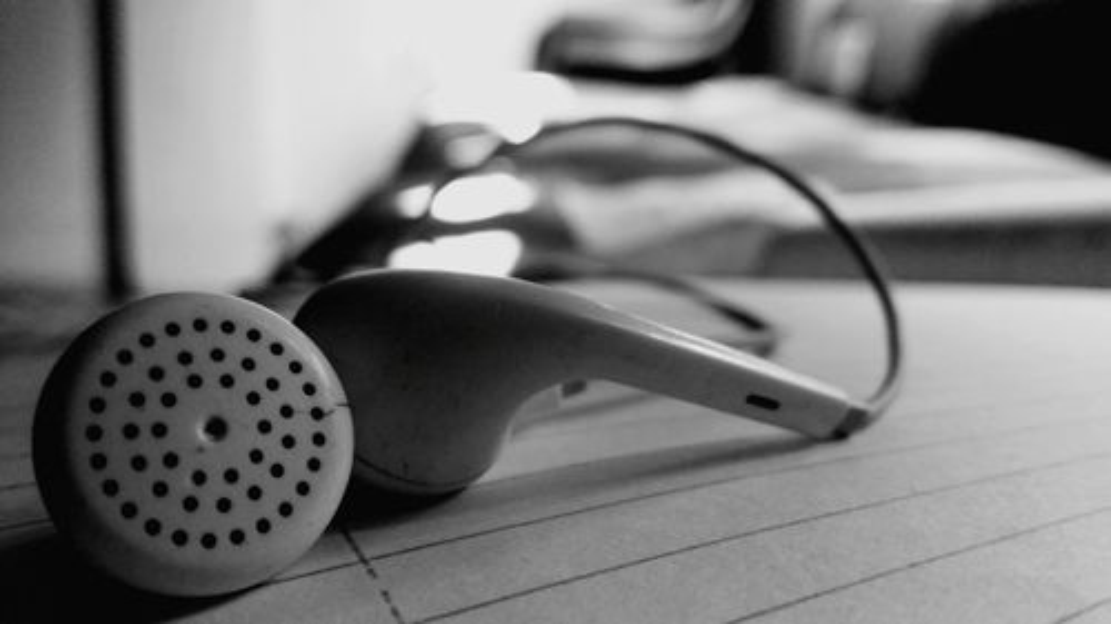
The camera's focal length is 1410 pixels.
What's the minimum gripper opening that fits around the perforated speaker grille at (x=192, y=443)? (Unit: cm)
approximately 1.6 centimetres
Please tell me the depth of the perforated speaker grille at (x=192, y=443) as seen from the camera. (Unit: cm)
approximately 7.1 centimetres
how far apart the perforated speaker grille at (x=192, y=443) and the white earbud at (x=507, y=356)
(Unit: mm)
approximately 20 millimetres
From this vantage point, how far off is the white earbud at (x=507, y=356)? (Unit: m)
approximately 0.082 metres
